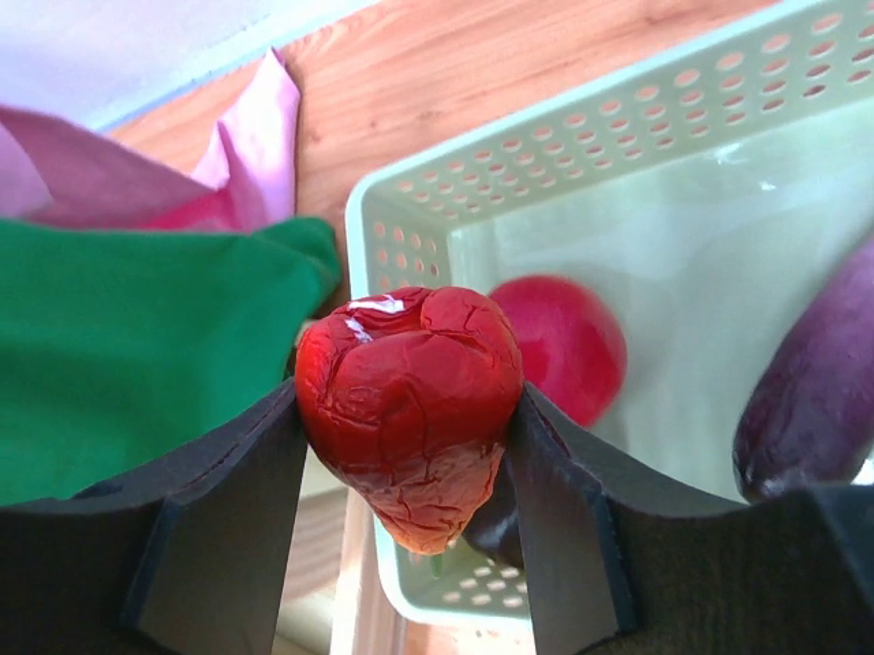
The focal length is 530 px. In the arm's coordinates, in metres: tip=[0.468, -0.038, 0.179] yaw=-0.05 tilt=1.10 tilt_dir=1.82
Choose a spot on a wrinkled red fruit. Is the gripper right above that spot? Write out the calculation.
Wrinkled red fruit: at (407, 375)
Spot straight below the gripper: (410, 393)
Offset right in the picture ≈ 0.021 m
Offset up in the picture ≈ 0.003 m
Picture right, in the arm's axes = (cos(yaw), sin(yaw)) = (cos(-0.05), sin(-0.05)) = (0.999, -0.050)
Picture up, in the arm's axes = (-sin(yaw), cos(yaw)) = (0.050, 0.999)
Move = offset right * picture right + offset up * picture up = 0.021 * (0.999, -0.050) + 0.003 * (0.050, 0.999) = (0.021, 0.002) m
Goal = tip + move = (0.468, -0.038) + (0.021, 0.002) = (0.489, -0.036) m
Distance to move = sqrt(0.021^2 + 0.002^2) = 0.021 m
Lined up (within 0.02 m)? 0.021 >= 0.02, so no
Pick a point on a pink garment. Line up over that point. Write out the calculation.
Pink garment: at (68, 176)
Spot straight below the gripper: (410, 393)
Offset right in the picture ≈ -0.236 m
Offset up in the picture ≈ 0.123 m
Picture right, in the arm's axes = (cos(yaw), sin(yaw)) = (cos(-0.05), sin(-0.05)) = (0.999, -0.050)
Picture up, in the arm's axes = (-sin(yaw), cos(yaw)) = (0.050, 0.999)
Move = offset right * picture right + offset up * picture up = -0.236 * (0.999, -0.050) + 0.123 * (0.050, 0.999) = (-0.230, 0.135) m
Goal = tip + move = (0.468, -0.038) + (-0.230, 0.135) = (0.238, 0.097) m
Distance to move = sqrt((-0.230)^2 + 0.135^2) = 0.267 m
Lined up before moving (within 0.02 m)? 0.267 >= 0.02, so no
